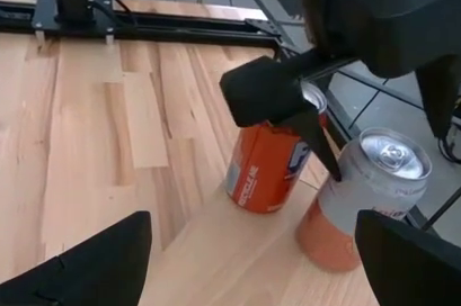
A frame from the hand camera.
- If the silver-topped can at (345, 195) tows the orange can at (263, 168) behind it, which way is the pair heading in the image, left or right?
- Right.
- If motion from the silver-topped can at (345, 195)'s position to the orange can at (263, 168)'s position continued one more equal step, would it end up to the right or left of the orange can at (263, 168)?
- Left.
